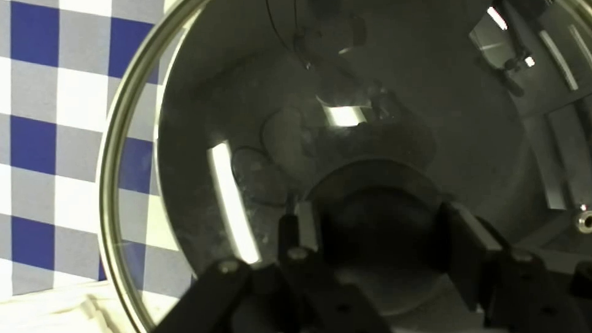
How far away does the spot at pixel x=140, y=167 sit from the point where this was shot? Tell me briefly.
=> Somewhere near 358 millimeters.
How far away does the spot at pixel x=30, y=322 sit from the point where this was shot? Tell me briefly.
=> Somewhere near 382 millimeters.
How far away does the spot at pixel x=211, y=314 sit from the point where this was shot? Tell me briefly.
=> Somewhere near 98 millimeters.
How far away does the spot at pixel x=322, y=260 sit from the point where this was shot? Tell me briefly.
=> Somewhere near 124 millimeters.
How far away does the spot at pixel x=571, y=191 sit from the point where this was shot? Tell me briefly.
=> Somewhere near 198 millimeters.
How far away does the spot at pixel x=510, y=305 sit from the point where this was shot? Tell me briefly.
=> Somewhere near 104 millimeters.
